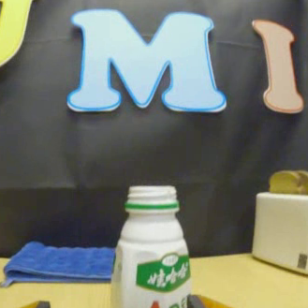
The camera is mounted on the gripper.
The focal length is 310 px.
The estimated depth of pixel (260,287) from the camera is 47.1 cm.
Measured in 3D, the distance from pixel (199,220) to pixel (274,259) is 21.2 cm.
Taking depth into account, pixel (78,292) and pixel (260,287) are 32.7 cm apart.
